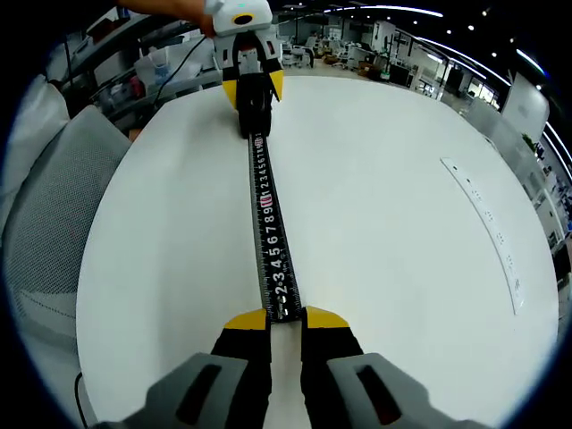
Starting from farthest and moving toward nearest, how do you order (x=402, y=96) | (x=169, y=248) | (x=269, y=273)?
(x=402, y=96)
(x=169, y=248)
(x=269, y=273)

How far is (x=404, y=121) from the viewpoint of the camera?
0.308 metres

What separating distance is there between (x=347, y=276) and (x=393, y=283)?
4.3 cm

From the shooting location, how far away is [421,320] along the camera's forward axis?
0.378 feet

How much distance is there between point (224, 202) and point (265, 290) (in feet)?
0.332

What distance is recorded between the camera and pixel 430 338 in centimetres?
10.5

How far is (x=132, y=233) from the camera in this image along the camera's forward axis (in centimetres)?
15.8

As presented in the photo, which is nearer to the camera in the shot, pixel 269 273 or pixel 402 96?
pixel 269 273

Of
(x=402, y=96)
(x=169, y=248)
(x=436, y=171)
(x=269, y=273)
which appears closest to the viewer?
(x=269, y=273)

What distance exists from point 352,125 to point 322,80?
29.2 centimetres

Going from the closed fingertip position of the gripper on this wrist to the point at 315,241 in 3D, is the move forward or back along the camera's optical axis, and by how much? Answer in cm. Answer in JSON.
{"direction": "forward", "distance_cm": 3.2}

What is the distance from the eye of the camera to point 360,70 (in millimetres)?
3098

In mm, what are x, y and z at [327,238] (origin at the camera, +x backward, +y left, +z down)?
(-160, -32, 15)

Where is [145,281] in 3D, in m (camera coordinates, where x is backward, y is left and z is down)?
(-0.131, 0.134, 0.057)

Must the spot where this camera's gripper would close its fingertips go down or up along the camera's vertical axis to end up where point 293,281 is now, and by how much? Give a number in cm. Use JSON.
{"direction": "up", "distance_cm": 2.1}

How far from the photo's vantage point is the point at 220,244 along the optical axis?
0.155 m

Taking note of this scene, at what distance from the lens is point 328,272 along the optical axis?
0.469 feet

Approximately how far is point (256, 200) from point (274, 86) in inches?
6.92

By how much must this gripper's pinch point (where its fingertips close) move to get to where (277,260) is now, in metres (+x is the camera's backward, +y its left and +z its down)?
(-0.006, 0.013, -0.033)

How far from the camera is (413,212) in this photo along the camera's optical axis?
0.176 m

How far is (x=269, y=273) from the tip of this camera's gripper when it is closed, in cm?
3.1

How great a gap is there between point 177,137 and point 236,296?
28.2 centimetres

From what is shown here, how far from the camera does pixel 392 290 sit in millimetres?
133

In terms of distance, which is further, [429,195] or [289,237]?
[429,195]

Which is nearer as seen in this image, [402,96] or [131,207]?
[131,207]

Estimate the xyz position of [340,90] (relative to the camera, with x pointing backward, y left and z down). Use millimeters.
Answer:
(-383, -129, -327)

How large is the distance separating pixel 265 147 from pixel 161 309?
0.660ft
